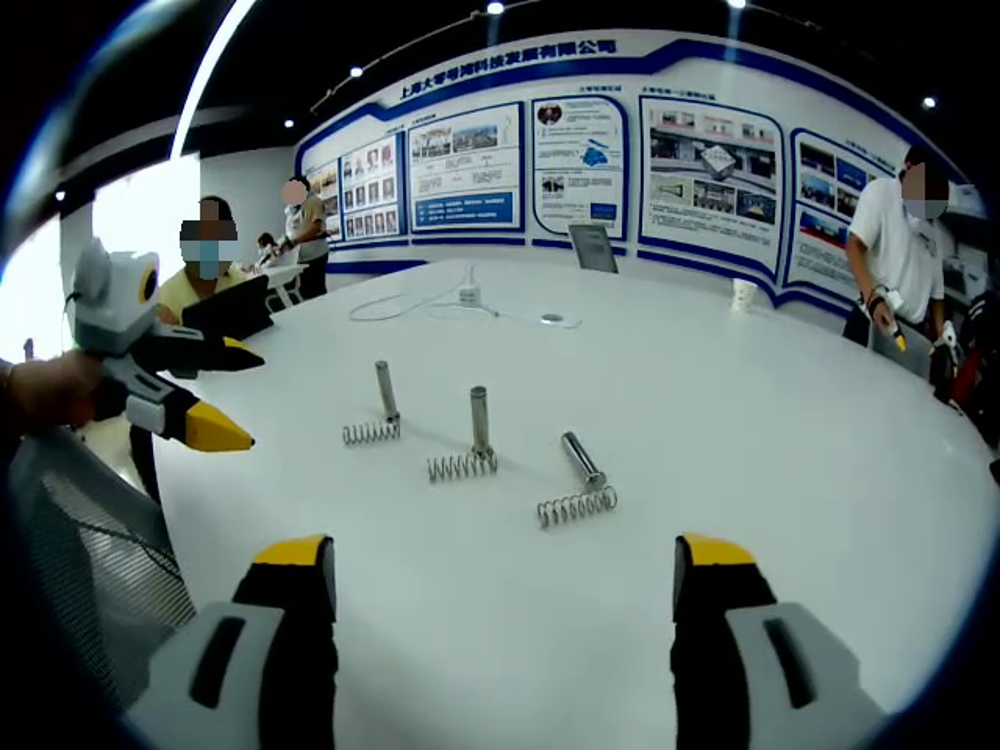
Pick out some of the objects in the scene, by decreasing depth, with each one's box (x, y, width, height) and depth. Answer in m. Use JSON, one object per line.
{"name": "gray tablet", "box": [569, 225, 48, 48], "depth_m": 1.346}
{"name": "white paper cup", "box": [731, 278, 27, 33], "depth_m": 0.667}
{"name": "white power adapter", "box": [459, 283, 24, 25], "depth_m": 0.595}
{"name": "metal spring", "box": [342, 422, 58, 23], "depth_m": 0.279}
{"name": "silver metal pin", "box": [375, 361, 25, 62], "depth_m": 0.269}
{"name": "metal spring", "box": [428, 453, 70, 30], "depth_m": 0.241}
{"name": "silver metal pin", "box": [470, 386, 22, 72], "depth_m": 0.239}
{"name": "silver metal pin", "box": [561, 431, 45, 61], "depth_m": 0.213}
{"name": "metal spring", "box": [538, 486, 79, 42], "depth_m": 0.197}

